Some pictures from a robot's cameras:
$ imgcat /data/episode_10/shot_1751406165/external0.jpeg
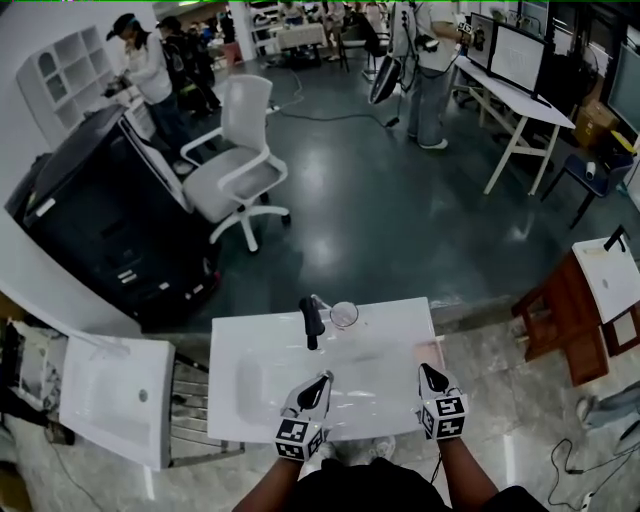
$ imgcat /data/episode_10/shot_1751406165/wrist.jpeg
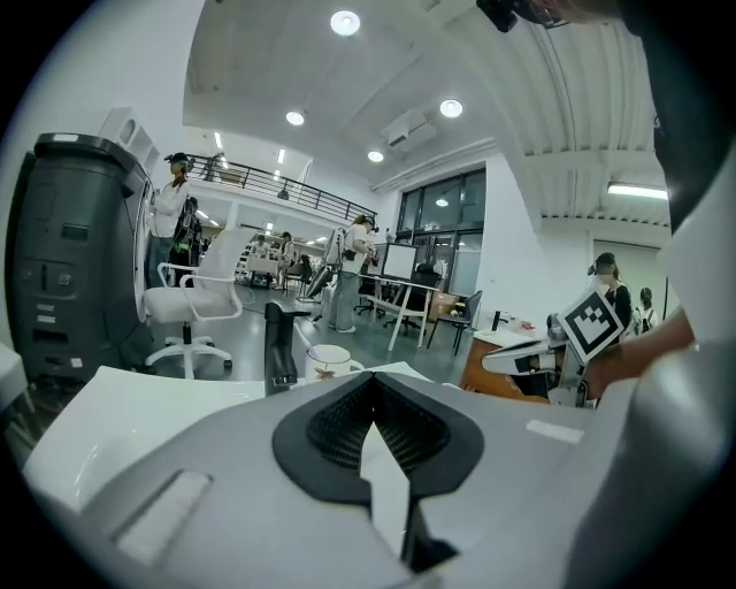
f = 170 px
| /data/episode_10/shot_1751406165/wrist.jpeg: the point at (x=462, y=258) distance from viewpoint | 4.31 m |
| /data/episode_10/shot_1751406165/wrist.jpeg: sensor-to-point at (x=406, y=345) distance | 1.95 m |
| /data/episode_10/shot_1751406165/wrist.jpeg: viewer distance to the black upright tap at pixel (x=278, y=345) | 0.20 m |
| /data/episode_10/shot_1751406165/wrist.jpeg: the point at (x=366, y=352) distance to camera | 1.59 m |
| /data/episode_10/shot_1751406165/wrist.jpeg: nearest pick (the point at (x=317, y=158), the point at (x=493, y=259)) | the point at (x=493, y=259) |
